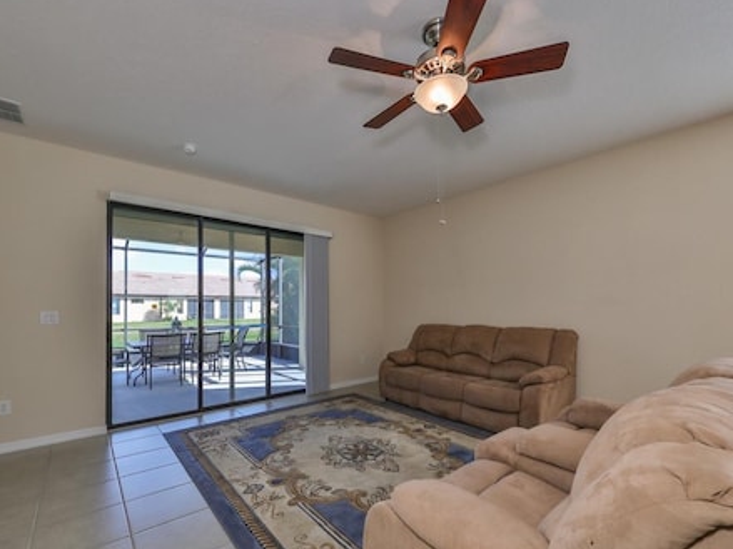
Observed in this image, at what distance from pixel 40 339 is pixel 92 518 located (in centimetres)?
201

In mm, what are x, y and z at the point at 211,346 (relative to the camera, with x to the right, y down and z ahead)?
(-2146, 1017, 5124)

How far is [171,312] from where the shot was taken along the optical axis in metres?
5.17

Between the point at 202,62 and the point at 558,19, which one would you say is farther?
the point at 202,62

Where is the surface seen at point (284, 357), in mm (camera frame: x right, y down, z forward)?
(-1257, 1313, 5681)

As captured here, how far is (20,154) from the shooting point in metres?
3.36

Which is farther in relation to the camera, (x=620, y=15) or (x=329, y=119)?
(x=329, y=119)

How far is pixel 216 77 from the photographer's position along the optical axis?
251 cm

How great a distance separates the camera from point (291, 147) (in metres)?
3.55

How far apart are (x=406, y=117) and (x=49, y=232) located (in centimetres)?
336

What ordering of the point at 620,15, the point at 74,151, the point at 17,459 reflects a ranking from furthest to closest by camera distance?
the point at 74,151, the point at 17,459, the point at 620,15

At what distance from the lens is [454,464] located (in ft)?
9.00

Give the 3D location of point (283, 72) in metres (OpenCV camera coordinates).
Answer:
(-0.53, -1.28, 2.45)

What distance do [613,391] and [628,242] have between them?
143 cm

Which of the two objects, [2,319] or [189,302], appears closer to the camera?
[2,319]

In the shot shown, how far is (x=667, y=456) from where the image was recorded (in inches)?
29.0

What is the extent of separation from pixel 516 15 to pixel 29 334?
441 centimetres

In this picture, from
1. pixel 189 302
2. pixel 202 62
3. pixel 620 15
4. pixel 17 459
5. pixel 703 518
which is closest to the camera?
pixel 703 518

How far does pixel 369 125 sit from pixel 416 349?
3.24 meters

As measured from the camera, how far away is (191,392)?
4.77 m

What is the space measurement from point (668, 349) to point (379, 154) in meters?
3.15

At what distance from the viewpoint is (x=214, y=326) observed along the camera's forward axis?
4.86 metres

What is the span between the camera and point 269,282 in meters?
5.01
